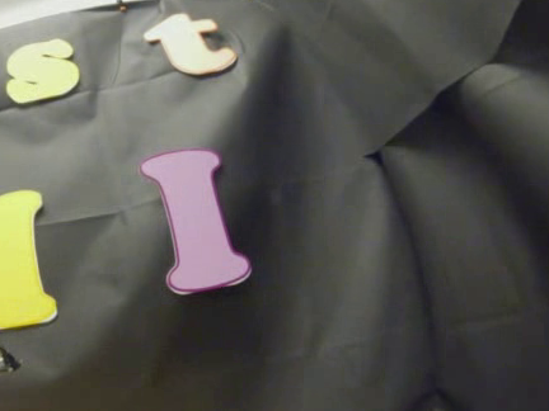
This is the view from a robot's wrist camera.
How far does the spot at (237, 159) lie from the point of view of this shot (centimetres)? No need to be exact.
80

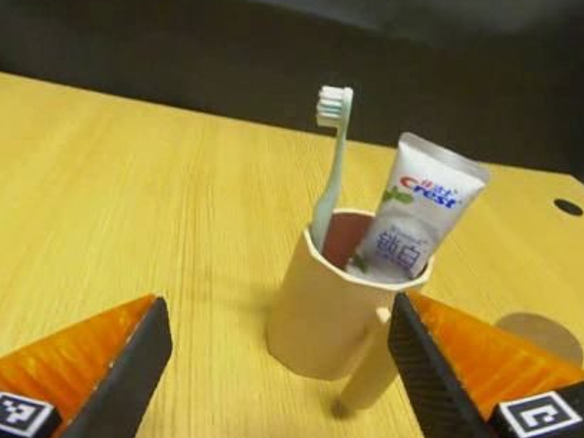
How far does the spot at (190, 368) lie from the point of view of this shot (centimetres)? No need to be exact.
23

